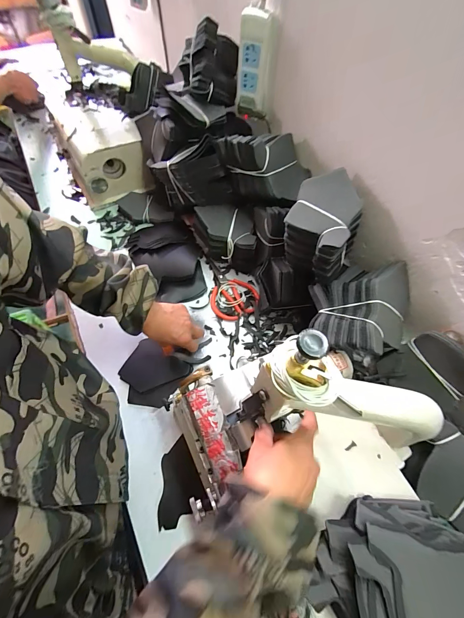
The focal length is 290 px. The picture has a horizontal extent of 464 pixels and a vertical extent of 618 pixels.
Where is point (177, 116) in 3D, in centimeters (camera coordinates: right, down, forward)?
(-11.2, -39.4, 59.0)

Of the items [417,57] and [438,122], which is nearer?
[417,57]

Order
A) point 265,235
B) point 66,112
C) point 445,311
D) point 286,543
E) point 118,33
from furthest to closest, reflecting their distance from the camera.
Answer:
point 118,33, point 66,112, point 265,235, point 445,311, point 286,543

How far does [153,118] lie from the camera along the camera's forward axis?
2.049ft

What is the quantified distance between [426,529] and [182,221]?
737mm

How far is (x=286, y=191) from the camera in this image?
0.564 m

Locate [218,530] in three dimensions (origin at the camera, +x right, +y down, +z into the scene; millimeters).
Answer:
(-11, 187, 243)

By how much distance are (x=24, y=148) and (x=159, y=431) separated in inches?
37.22

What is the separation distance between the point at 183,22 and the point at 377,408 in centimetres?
112.7

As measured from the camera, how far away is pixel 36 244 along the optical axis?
34.4 cm

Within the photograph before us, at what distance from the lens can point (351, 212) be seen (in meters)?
0.454

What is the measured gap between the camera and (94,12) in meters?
1.857

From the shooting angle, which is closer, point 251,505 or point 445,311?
point 251,505

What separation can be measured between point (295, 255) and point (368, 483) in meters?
0.357

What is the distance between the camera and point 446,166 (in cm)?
70.9

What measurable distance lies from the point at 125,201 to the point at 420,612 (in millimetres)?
912

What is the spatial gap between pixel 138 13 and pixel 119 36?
0.363 meters

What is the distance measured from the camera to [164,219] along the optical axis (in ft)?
2.466

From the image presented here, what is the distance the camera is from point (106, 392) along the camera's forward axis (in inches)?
18.25

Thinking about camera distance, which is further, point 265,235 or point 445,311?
point 265,235

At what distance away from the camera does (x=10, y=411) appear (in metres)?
0.254

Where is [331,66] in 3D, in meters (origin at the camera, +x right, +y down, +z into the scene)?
(0.188, -0.461, 0.547)

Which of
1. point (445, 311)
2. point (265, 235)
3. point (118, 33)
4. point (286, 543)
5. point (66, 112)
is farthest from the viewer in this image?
point (118, 33)
